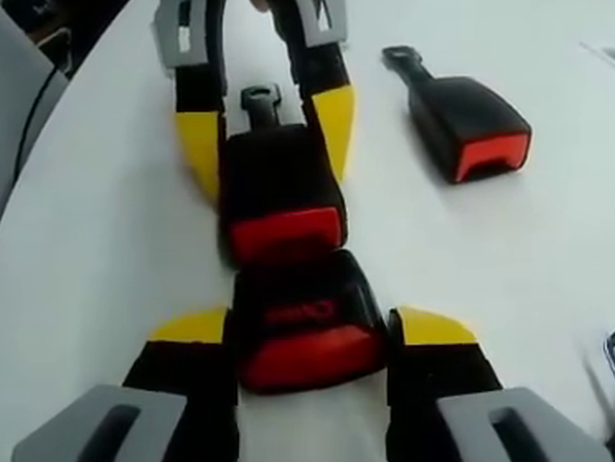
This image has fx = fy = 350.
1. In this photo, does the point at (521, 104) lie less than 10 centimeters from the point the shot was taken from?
no
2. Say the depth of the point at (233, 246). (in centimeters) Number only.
13.8
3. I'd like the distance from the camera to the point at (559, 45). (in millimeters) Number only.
267
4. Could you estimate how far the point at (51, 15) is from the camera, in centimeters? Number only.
113.4
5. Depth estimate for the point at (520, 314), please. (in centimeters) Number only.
12.4
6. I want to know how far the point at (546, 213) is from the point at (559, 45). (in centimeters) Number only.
26.8
